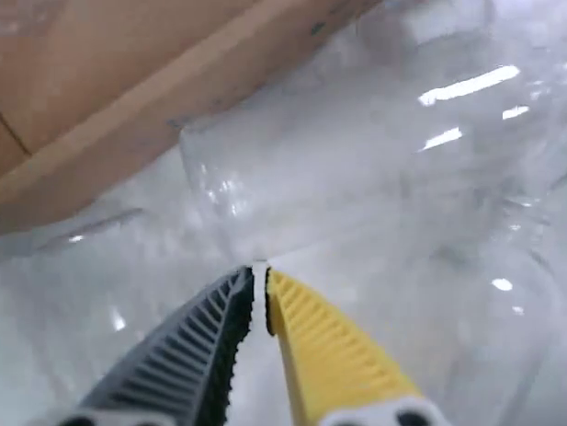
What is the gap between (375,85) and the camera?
0.16m

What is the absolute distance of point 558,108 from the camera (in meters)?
0.16

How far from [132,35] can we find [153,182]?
0.06 m

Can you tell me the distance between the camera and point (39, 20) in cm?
15.7

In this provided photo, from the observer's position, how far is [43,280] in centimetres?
15.4

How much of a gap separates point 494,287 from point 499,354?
2.6 cm

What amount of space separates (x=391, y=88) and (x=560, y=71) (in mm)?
67

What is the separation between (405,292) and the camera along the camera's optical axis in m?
0.16

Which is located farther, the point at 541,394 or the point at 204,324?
the point at 541,394

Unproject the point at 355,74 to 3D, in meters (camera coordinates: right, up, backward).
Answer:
(0.028, 0.053, -0.160)

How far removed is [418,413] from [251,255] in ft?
0.30

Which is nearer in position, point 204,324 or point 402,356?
point 204,324

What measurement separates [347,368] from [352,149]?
0.299 feet

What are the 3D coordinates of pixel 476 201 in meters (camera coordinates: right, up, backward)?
(0.075, 0.004, -0.161)

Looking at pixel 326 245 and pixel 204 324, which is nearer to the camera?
pixel 204 324

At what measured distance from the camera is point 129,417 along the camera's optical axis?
7.3 cm

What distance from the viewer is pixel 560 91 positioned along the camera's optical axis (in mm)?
161

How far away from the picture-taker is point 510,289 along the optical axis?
6.38 inches

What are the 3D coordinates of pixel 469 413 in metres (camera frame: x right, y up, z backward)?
(0.072, -0.078, -0.161)

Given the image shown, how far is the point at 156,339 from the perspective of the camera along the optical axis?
0.310 feet

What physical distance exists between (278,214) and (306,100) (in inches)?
1.78
